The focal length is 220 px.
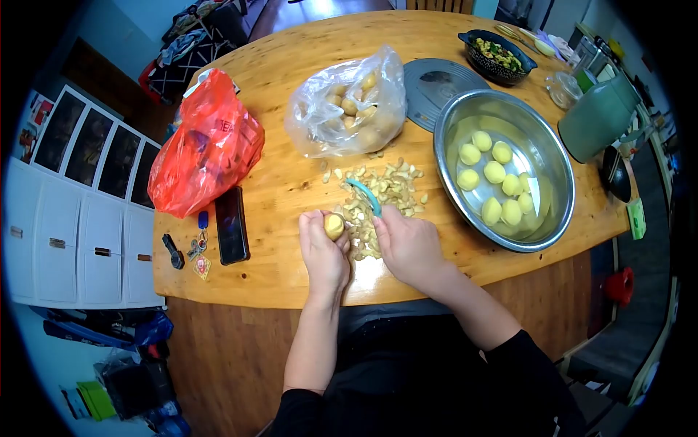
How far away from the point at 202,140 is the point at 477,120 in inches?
23.27

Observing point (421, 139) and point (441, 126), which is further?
point (421, 139)

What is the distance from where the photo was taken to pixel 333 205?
43.2 centimetres

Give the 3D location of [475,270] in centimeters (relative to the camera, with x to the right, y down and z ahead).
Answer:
(23.9, 8.2, 36.0)

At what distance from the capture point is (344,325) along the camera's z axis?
20.80 inches

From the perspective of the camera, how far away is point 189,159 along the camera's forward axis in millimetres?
385

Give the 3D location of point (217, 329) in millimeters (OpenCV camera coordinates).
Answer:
(-870, 692, 1204)

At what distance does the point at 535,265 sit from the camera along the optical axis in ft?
1.111

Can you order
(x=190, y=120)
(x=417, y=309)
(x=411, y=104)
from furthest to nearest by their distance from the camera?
(x=417, y=309), (x=411, y=104), (x=190, y=120)

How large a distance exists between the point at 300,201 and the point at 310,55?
46.7 cm

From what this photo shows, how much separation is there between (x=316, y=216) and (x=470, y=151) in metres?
0.303

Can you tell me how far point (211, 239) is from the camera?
1.531 feet

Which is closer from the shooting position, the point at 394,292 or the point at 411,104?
the point at 394,292

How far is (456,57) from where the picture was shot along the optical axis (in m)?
0.444

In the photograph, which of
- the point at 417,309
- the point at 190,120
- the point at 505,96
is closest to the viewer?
the point at 505,96

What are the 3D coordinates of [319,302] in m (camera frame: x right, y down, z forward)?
(-0.041, 0.116, 0.322)

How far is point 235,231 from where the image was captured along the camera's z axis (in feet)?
1.459

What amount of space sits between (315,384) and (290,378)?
47 mm

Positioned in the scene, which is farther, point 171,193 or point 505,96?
point 171,193

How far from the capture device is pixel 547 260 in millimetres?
336

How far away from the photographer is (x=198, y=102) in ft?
1.043

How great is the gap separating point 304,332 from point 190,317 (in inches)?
57.93

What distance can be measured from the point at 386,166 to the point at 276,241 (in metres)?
0.263
